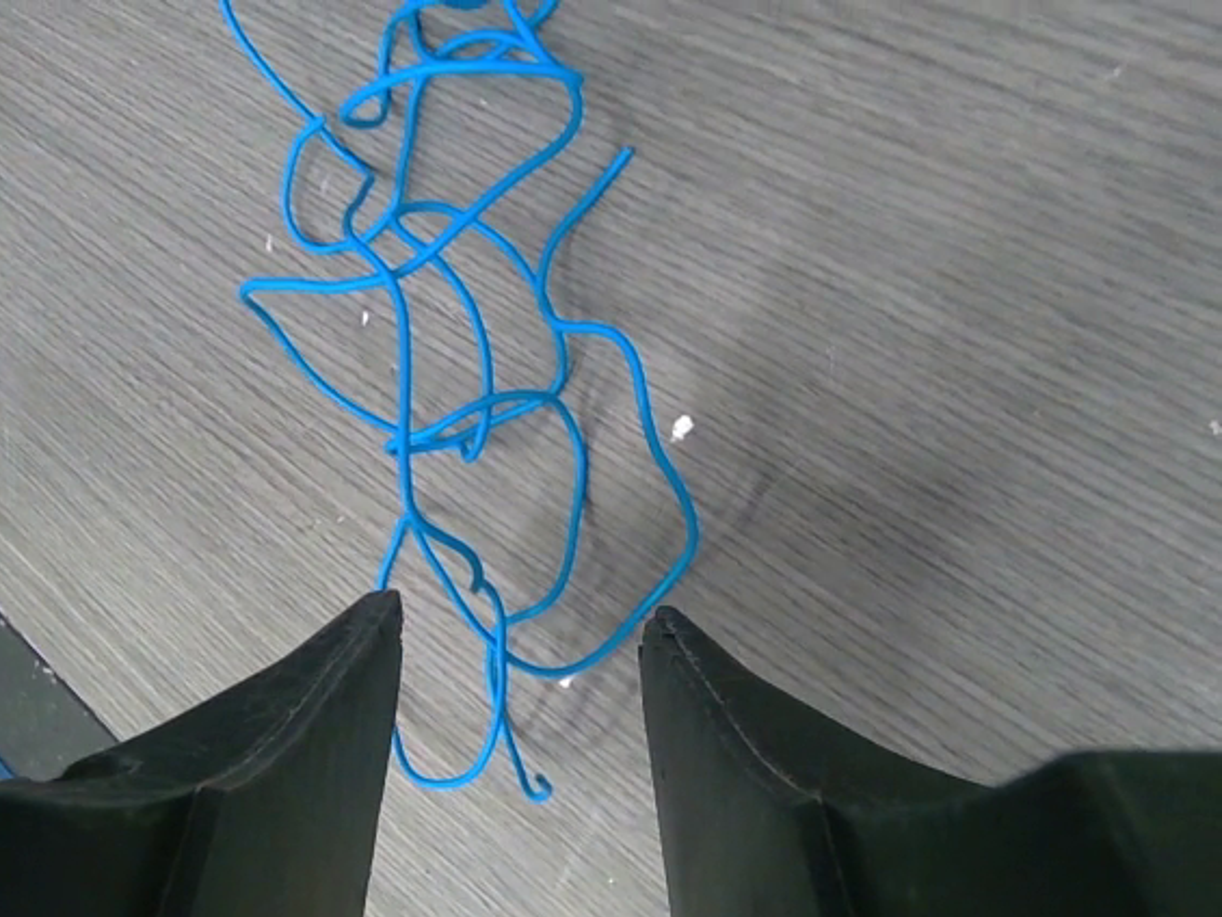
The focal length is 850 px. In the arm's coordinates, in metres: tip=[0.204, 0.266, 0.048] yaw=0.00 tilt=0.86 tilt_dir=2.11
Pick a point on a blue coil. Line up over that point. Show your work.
Blue coil: pixel (483, 52)
Where the gripper would land: (600, 582)
Offset right in the image ≈ -0.027 m
Offset up in the image ≈ 0.106 m
Image right, in the arm's axes = (cos(yaw), sin(yaw)) = (cos(0.00), sin(0.00)) = (1.000, 0.000)
Image up, in the arm's axes = (-sin(yaw), cos(yaw)) = (0.000, 1.000)
Move = offset right × image right + offset up × image up = -0.027 × (1.000, 0.000) + 0.106 × (0.000, 1.000) = (-0.027, 0.106) m
Goal = tip + move = (0.204, 0.266) + (-0.027, 0.106) = (0.177, 0.372) m
Length of the move = √((-0.027)² + 0.106²) = 0.109 m
Lined up before the move (within 0.02 m)? 0.109 ≥ 0.02, so no
